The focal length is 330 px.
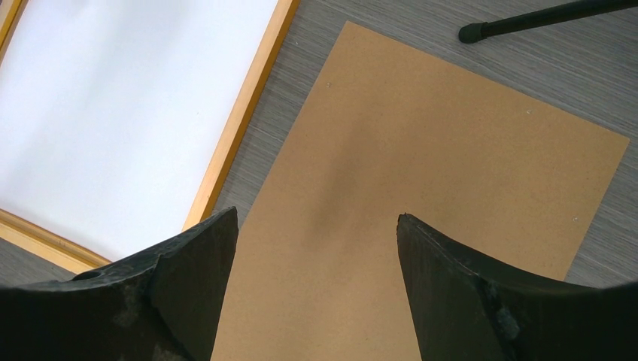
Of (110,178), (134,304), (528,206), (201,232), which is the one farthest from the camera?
(110,178)

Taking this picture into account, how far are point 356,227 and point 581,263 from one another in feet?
0.709

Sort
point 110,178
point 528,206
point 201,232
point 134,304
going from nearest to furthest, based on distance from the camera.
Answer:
1. point 134,304
2. point 201,232
3. point 528,206
4. point 110,178

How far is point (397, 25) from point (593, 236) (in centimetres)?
28.7

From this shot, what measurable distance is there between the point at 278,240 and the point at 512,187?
0.790 ft

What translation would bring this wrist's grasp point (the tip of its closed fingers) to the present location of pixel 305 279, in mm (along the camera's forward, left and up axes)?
(185, 13, -84)

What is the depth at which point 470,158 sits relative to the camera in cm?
32.5

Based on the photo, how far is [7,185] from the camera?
0.383 meters

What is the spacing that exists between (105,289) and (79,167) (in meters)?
0.396

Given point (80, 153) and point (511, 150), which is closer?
point (511, 150)

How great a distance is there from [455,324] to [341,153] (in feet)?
0.869

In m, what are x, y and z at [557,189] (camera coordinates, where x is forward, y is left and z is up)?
(0.314, -0.230, -0.007)

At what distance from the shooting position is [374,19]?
1.151ft

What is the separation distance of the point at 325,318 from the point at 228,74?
0.924 ft

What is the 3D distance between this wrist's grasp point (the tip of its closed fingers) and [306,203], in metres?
0.191

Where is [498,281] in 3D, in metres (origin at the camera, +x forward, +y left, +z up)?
(0.069, -0.038, -0.021)

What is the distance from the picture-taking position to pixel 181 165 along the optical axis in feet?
1.177

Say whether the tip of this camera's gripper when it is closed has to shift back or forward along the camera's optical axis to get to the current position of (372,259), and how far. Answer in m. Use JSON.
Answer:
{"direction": "forward", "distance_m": 0.179}

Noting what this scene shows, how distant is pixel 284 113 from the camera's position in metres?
0.353

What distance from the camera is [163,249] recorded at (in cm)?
9.8

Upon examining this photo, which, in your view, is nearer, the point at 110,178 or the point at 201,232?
the point at 201,232

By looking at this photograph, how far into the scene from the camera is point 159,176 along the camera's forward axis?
0.361 metres

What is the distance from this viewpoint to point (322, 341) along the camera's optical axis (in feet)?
1.075

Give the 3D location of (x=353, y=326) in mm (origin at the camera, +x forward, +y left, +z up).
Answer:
(325, -32, -146)

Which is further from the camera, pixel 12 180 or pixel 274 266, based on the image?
pixel 12 180

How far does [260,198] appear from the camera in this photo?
1.136 ft

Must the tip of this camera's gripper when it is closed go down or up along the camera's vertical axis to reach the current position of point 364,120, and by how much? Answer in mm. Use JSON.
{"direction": "up", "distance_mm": 81}
